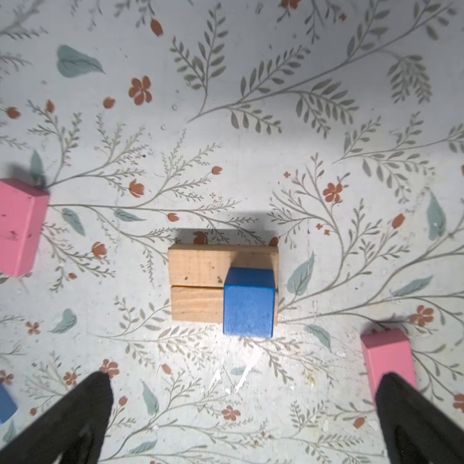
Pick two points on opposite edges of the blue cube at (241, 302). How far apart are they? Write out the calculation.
Physical size ≈ 2.9 cm
Endpoints: (223, 301), (274, 304)
Size in the image = sqrt((274 - 223)^2 + (304 - 301)^2) = 51 px
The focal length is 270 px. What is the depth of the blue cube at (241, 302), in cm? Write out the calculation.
Depth = focal length * physical size / size in the image = 270 * 2.9 / 51 = 15.4 cm
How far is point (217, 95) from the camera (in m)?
0.18
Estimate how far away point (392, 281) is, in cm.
19.3
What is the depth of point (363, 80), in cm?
17.1
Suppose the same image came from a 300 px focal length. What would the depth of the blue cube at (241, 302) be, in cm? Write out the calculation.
Depth = focal length * physical size / size in the image = 300 * 2.9 / 51 = 17.1 cm
